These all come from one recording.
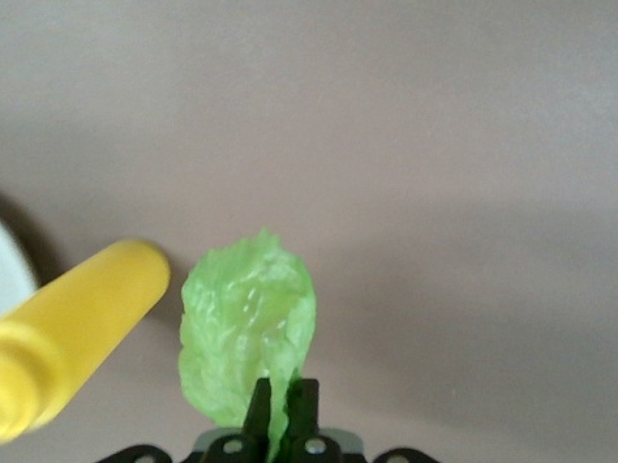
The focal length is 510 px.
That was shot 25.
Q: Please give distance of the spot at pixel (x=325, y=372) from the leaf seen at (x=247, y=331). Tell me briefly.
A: Straight line: 189 millimetres.
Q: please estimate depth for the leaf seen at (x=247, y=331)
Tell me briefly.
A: 163 millimetres or so.
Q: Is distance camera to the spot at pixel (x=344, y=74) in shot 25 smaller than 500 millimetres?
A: yep
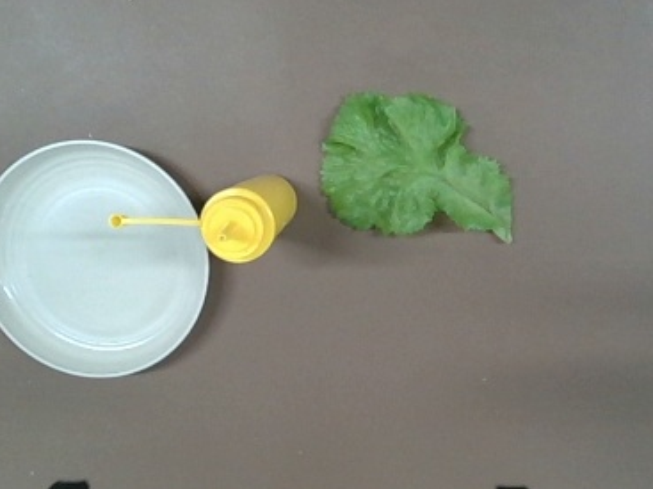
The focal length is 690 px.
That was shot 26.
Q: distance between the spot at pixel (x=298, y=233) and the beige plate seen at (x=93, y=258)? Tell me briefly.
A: Somewhere around 175 millimetres.
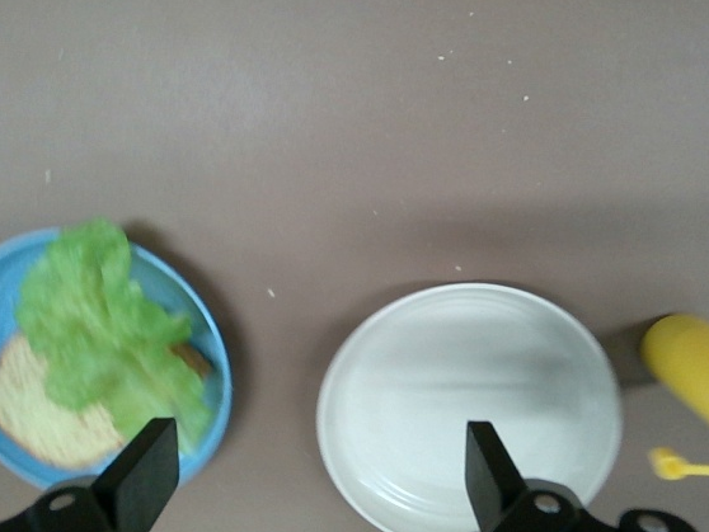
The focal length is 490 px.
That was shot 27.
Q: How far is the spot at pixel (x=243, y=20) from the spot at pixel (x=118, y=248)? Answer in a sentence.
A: The distance is about 163 millimetres.
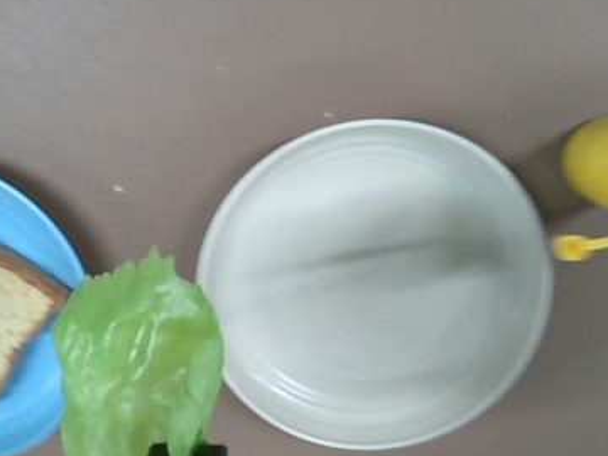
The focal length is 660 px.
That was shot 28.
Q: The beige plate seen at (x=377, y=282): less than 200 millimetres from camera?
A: nope
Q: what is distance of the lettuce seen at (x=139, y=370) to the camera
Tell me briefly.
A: Around 161 millimetres.
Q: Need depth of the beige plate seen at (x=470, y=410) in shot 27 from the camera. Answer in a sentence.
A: It's roughly 342 millimetres from the lens.
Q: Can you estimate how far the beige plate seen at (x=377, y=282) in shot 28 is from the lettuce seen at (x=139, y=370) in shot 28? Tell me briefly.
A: roughly 248 millimetres
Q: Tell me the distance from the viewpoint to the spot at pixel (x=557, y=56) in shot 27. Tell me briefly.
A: Depth: 294 millimetres.
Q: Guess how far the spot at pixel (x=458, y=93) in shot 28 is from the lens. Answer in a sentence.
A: It's 376 millimetres away.
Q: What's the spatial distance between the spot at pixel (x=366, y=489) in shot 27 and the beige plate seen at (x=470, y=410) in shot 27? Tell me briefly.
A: Around 91 millimetres, point to point.
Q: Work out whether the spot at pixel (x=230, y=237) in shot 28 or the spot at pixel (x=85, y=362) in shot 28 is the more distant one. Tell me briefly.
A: the spot at pixel (x=230, y=237) in shot 28
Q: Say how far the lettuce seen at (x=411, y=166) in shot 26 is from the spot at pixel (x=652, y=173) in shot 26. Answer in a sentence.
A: I get 194 millimetres.
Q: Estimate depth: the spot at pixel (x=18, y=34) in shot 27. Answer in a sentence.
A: It's about 311 millimetres away.
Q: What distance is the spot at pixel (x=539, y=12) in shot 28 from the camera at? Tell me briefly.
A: Somewhere near 368 millimetres.
